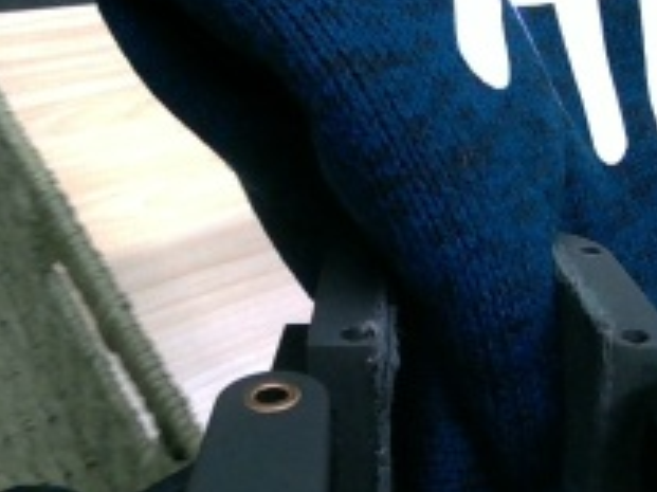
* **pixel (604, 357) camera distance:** 7.1 centimetres
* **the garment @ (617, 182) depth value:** 11.5 centimetres
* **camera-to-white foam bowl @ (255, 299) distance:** Not in frame
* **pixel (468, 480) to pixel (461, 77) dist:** 5.0 centimetres
